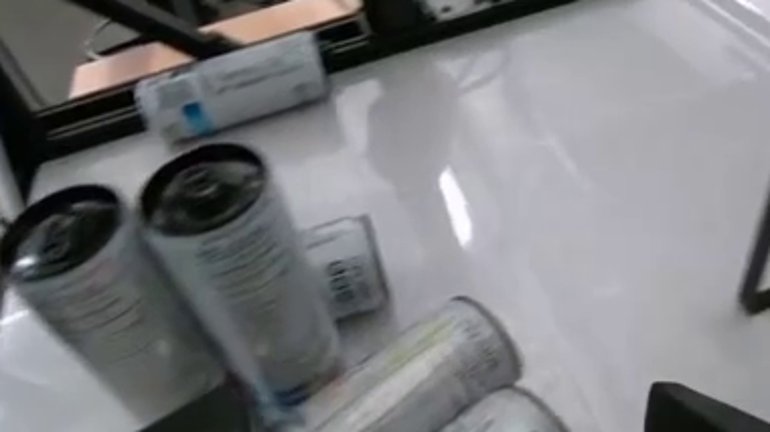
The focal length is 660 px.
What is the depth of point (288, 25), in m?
0.684
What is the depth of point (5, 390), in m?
0.428
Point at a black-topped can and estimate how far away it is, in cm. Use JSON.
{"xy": [215, 216], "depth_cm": 25.0}
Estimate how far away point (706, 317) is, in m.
0.360
